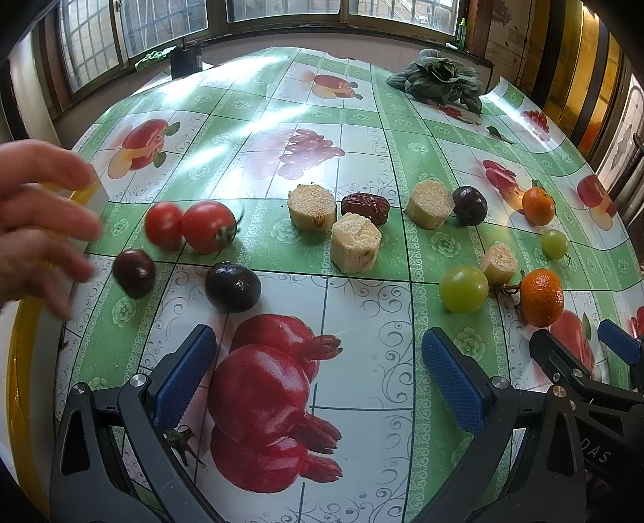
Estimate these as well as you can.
### What distance separates the glossy bench near (257,120) from the camera? I need it in inches.
9.6 inches

### The surface at (180,320): less than 10 inches from camera? (yes/no)
yes

### Need depth of the surface at (514,311) from the camera. I need it in inches.
4.6 inches

### how far between the small tomato near (162,225) and the glossy bench near (257,120)
I need it in inches.
7.3 inches

### Please compute the straight-line distance between the surface at (176,316) and the surface at (259,328). I need it in inches.
1.9 inches

### Quick check: how far is the surface at (213,331) from the surface at (444,189)? I need it in inches.
6.5 inches

### For this image, determine the depth of the surface at (176,316). I need it in inches.
4.6 inches

### From this vantage point, how far off is the small tomato near (162,225)? I need it in inches.
5.0 inches

